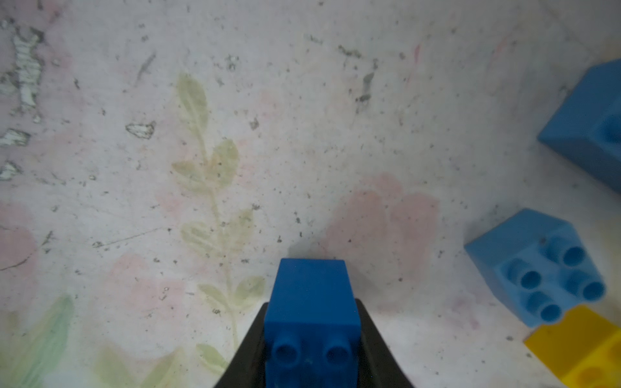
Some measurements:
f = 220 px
### Hey, which is nearer the camera, the dark blue studded plastic brick at (310, 285) or pixel (215, 257)? Format: JSON
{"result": "dark blue studded plastic brick at (310, 285)"}

### How much more distant from the viewpoint is pixel (430, 318) than the light blue studded plastic brick at (537, 268) in centimetres? Format: JSON
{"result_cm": 3}

### Looking at this photo, would you say pixel (236, 166) is nearer to the camera than pixel (67, 350)? Format: JSON
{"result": true}

### What depth would a depth sensor at the camera report for pixel (303, 217) in centimetres? Format: JSON
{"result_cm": 11}

### What's the depth to pixel (440, 132) in centimetres? Format: JSON
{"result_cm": 10}

### What's the range from the camera to pixel (486, 267) in centimetres? Format: JSON
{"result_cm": 10}

### Checking: how far is pixel (67, 350) from the dark blue studded plastic brick at (310, 285) in centimetres? Format: JSON
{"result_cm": 17}

